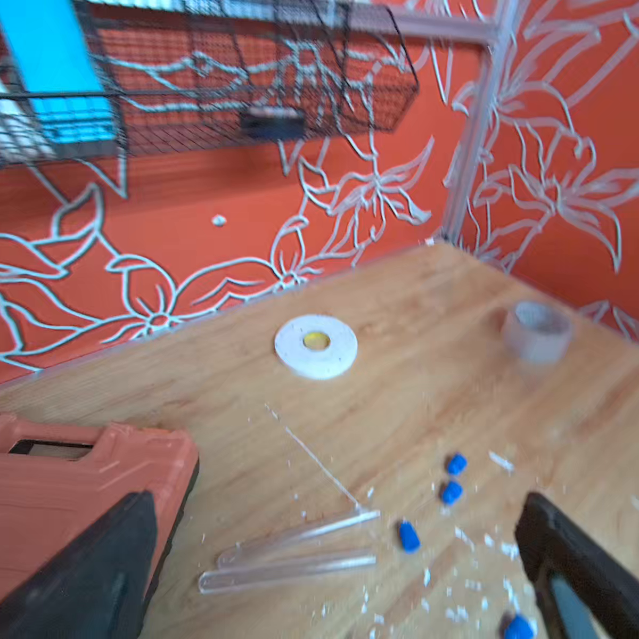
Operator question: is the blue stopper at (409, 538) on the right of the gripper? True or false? true
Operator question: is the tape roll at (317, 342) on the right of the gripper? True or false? false
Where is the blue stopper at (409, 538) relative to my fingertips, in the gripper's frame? 0.065 meters right, then 0.242 meters down, then 0.146 meters forward
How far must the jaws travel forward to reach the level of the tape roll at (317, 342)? about 0.394 meters
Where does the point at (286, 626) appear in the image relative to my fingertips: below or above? below
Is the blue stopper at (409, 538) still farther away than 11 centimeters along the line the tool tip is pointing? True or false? true
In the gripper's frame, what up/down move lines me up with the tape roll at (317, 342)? 0.195 meters down
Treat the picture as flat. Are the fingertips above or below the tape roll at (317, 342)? below
